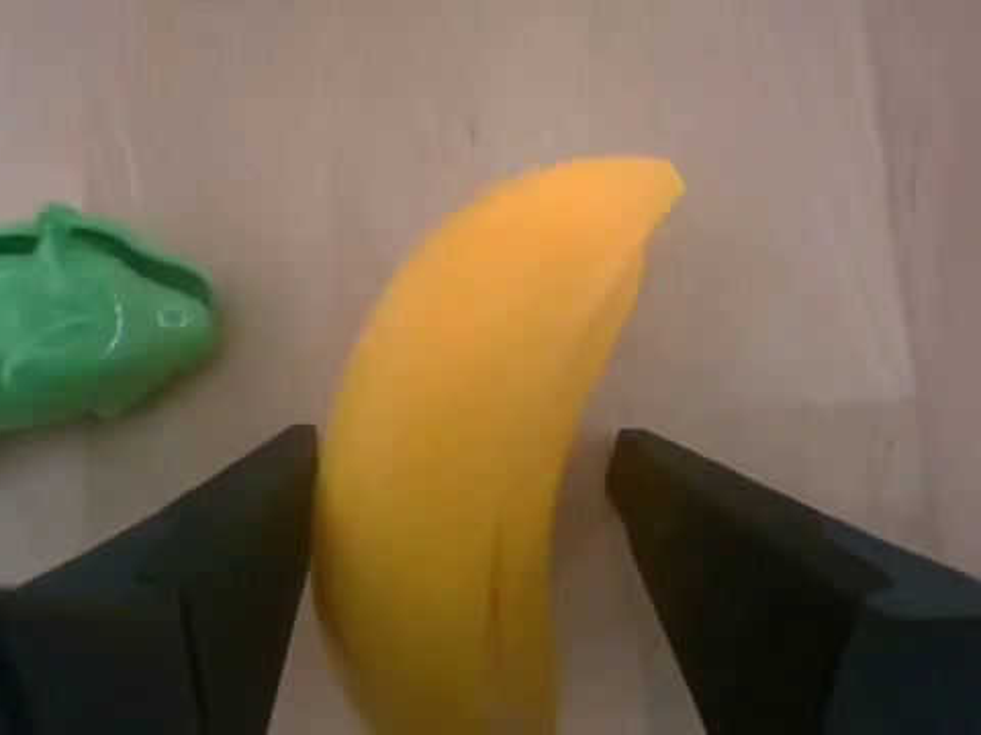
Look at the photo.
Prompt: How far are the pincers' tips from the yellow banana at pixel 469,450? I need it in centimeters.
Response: 2.4cm

